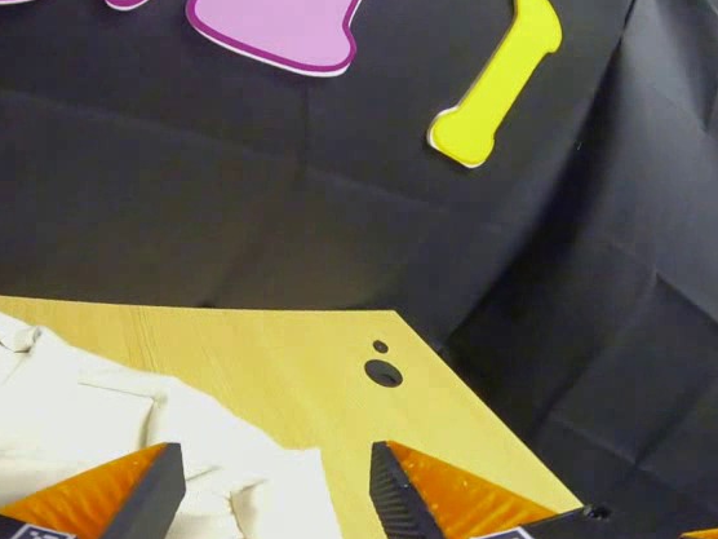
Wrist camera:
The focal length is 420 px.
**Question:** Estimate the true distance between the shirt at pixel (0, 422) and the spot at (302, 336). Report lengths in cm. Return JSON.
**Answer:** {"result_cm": 35.6}

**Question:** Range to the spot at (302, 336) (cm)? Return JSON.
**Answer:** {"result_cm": 49.8}

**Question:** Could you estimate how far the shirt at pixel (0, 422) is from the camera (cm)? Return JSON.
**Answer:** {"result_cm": 19.7}

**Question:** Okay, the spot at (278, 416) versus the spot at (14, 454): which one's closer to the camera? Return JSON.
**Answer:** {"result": "spot at (14, 454)"}

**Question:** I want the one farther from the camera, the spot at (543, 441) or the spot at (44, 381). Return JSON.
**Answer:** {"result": "spot at (543, 441)"}

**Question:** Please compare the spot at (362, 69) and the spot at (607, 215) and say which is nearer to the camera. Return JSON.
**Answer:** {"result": "spot at (362, 69)"}

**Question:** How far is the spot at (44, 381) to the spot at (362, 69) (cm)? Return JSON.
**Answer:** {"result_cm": 40.5}

